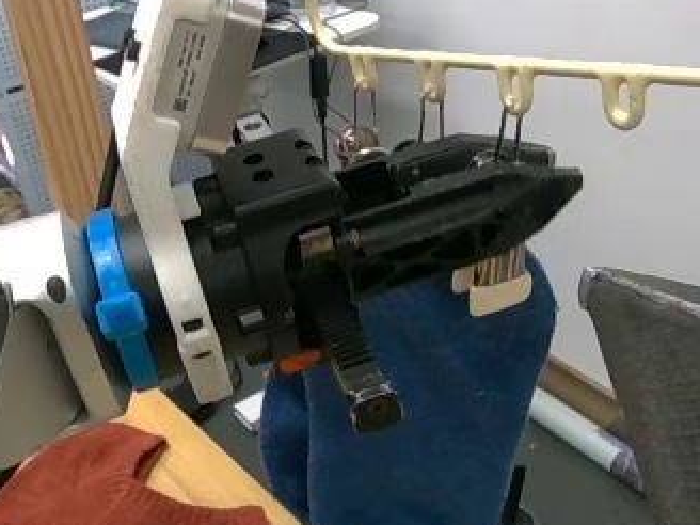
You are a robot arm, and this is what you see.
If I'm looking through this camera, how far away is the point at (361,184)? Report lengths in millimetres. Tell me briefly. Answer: 250 mm from the camera.
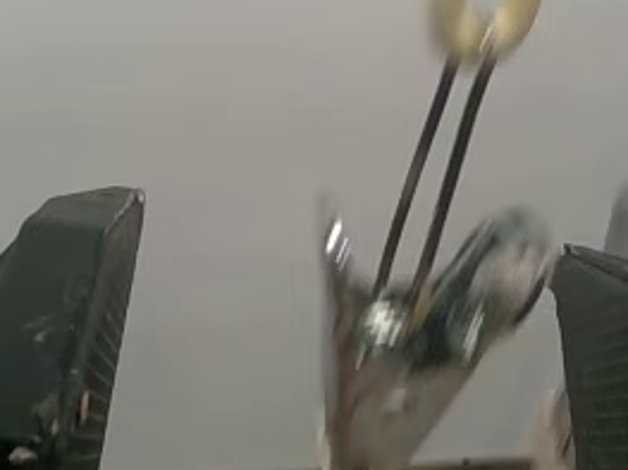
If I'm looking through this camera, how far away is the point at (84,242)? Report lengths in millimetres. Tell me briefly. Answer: 81 mm from the camera.
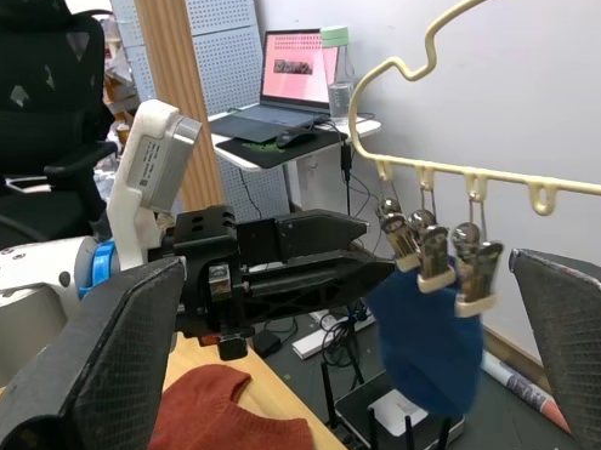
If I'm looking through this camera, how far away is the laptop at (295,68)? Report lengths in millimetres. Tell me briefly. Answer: 1335 mm from the camera.
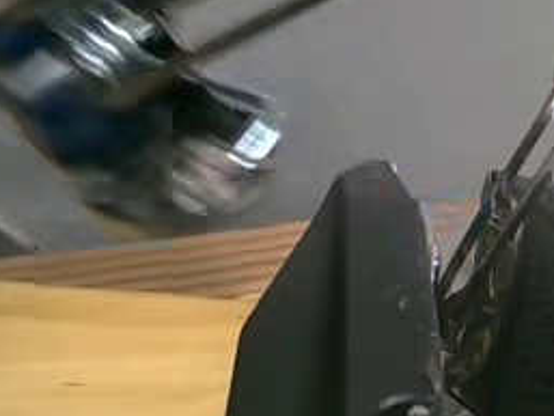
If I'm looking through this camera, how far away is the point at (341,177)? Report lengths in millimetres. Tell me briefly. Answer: 87 mm from the camera.
